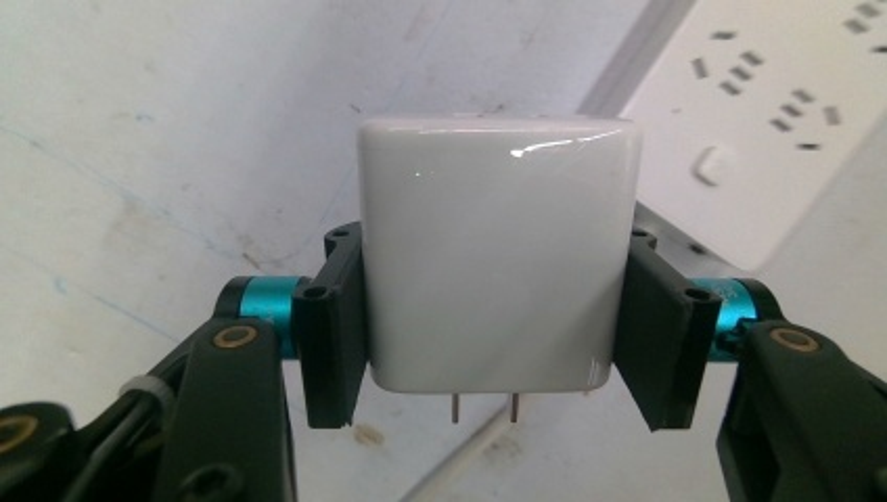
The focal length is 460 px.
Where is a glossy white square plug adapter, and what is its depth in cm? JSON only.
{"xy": [496, 195], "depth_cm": 8.3}
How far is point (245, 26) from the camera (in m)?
0.195
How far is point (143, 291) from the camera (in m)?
0.216
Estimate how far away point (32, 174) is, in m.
0.206
